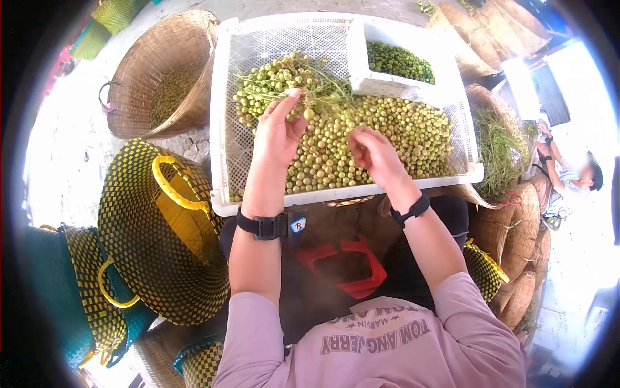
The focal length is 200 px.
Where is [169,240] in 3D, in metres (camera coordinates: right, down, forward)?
(-0.809, 0.201, 0.777)

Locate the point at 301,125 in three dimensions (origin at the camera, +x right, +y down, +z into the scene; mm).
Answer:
(-40, -124, 305)

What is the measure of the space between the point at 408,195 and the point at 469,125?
19.53 inches

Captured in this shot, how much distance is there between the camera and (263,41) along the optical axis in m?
0.437

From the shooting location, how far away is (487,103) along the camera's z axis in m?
0.758

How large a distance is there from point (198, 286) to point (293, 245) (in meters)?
0.526

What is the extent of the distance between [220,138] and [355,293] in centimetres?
53.5

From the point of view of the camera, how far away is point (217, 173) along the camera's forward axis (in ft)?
1.342

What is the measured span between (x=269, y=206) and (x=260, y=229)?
0.037 meters

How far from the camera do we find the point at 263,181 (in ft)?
0.913

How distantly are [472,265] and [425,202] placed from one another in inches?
42.28

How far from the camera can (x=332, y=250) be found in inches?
32.27

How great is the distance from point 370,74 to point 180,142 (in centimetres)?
100.6

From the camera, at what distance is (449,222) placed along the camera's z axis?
0.468m

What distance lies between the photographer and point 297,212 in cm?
30.7

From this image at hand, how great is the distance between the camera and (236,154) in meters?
0.450

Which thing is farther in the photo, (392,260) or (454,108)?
(392,260)

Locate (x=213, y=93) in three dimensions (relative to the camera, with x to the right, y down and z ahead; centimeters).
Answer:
(-28.6, -27.7, 39.2)

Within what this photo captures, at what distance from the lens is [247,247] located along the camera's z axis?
290mm
